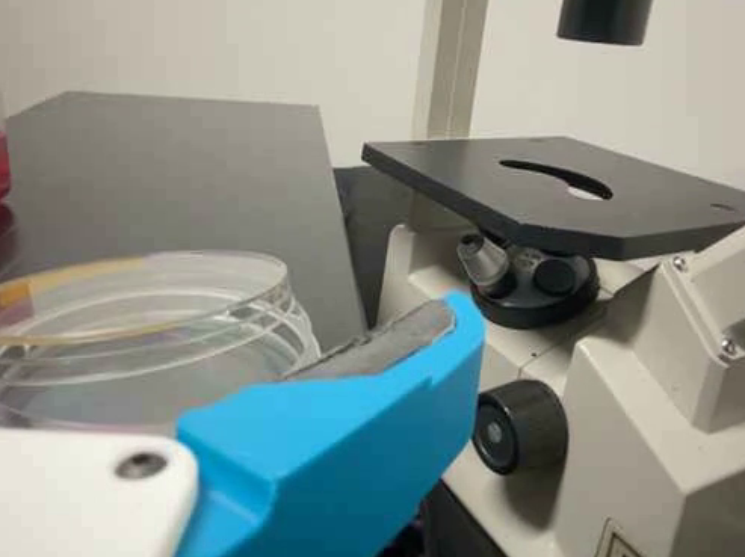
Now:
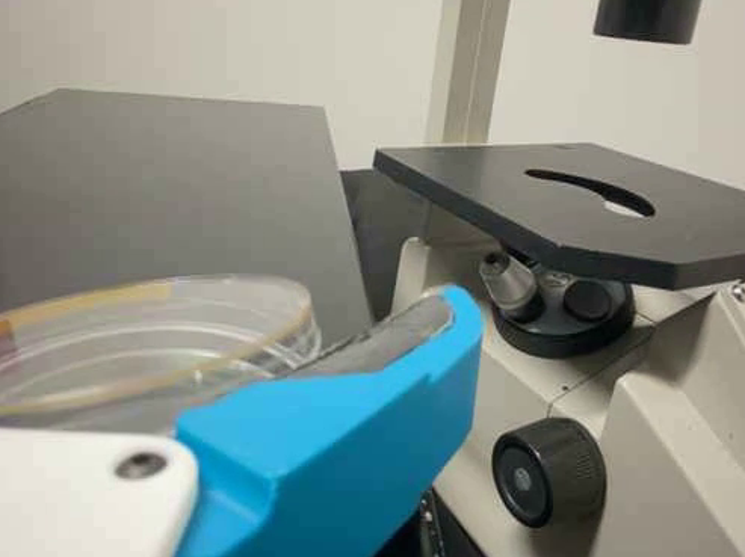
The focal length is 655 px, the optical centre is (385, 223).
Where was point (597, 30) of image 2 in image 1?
[559, 33]
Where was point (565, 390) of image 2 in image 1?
[534, 356]
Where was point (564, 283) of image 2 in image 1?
[534, 261]
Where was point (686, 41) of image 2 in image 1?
[639, 43]
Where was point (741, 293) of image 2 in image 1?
[680, 263]
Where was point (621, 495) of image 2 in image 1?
[581, 445]
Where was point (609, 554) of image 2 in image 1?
[572, 498]
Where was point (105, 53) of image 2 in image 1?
[106, 56]
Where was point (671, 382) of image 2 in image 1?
[623, 344]
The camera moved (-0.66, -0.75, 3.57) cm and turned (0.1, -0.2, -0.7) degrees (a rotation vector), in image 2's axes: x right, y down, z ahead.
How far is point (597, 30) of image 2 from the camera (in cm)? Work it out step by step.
In image 1: (559, 33)
Lens distortion: small
Without the rotation = (559, 33) rotated by (-0.1, 0.2, 0.7) degrees = (564, 36)
Shift in x = 564 − 597 = -33 px
Pixels from centre = 564 − 385 = 179 px
Depth = (focal length × move right − pixels from centre × move ahead) / shift = (655 × (-0.66) − 179 × 3.57) / (-33) = (-432.3 − 639.03) / (-33) = -1071.33 / (-33) = 32.5 cm
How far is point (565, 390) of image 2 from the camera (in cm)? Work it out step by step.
In image 1: (534, 356)
Lens distortion: small
Without the rotation = (534, 356) rotated by (-0.1, 0.2, 0.7) degrees = (535, 359)
Shift in y = 359 − 390 = -31 px
Pixels from centre = 359 − 223 = 136 px
Depth = (focal length × move down − pixels from centre × move ahead) / shift = (655 × (-0.75) − 136 × 3.57) / (-31) = (-491.25 − 485.52) / (-31) = -976.77 / (-31) = 31.5 cm
